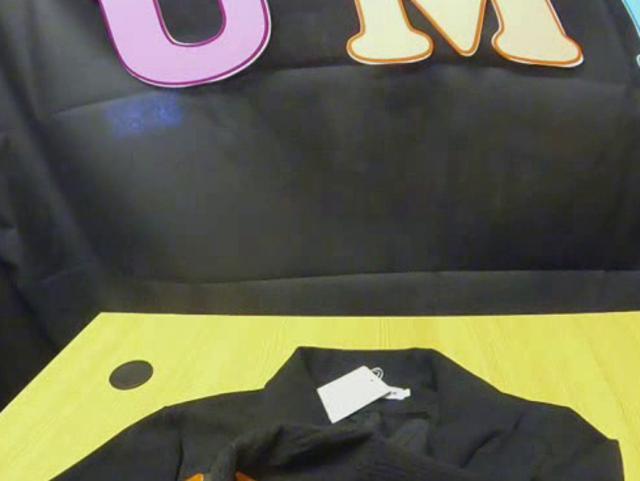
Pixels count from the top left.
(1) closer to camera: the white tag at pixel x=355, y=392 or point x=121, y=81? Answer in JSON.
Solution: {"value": "white tag at pixel x=355, y=392"}
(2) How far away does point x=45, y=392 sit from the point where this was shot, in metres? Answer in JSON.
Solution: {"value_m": 0.420}
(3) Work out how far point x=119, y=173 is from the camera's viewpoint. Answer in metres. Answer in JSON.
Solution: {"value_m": 0.691}
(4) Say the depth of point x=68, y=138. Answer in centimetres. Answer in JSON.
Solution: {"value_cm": 67.0}
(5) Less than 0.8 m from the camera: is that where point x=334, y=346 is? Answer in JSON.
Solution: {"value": true}
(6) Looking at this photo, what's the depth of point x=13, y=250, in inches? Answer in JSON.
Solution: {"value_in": 28.9}
